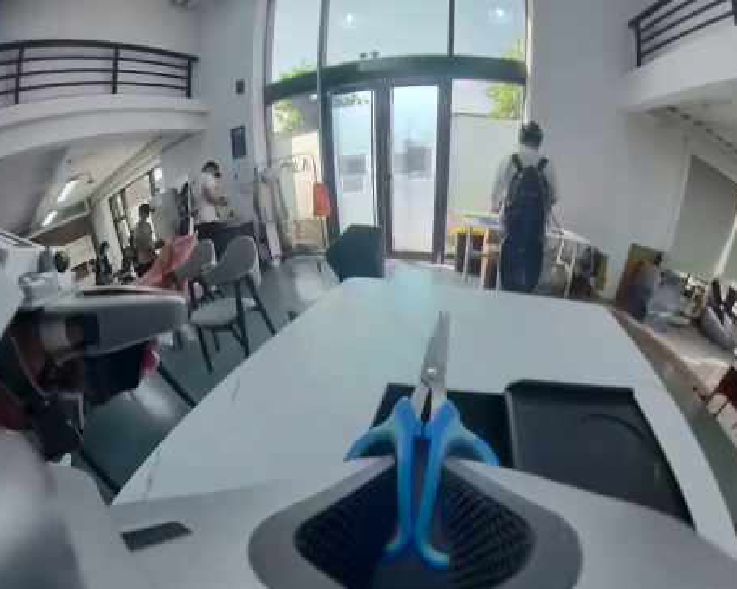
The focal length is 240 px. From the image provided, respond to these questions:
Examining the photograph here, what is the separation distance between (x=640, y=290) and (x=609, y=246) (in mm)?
780

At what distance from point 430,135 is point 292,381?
11.611ft

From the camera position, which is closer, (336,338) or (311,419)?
(311,419)

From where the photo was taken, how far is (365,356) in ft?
1.34

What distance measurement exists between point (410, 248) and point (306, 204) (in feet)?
5.71

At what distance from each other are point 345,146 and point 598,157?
10.837ft

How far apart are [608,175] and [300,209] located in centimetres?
436.5

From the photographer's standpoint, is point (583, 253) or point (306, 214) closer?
point (583, 253)

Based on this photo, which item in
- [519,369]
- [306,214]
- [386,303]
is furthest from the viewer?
[306,214]

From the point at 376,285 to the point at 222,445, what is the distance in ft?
1.71

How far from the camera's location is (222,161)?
3701mm

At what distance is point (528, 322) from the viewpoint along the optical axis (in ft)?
1.50

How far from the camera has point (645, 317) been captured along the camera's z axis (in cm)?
199.4

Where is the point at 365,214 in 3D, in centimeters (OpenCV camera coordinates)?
(-6.7, -117.6, 364.9)

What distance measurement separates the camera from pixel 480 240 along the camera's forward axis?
9.455 ft

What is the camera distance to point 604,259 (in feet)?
7.76

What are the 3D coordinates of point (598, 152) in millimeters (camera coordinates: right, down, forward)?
(2658, -1938, 2074)

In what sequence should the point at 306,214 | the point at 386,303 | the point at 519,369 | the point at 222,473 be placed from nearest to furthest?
the point at 222,473, the point at 519,369, the point at 386,303, the point at 306,214

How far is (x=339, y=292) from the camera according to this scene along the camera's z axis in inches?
26.16

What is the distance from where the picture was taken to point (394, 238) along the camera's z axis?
367.3 centimetres

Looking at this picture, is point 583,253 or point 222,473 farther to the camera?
point 583,253

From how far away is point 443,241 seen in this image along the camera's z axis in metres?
3.43

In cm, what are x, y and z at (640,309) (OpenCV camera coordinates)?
(362.9, 2.6, 208.5)
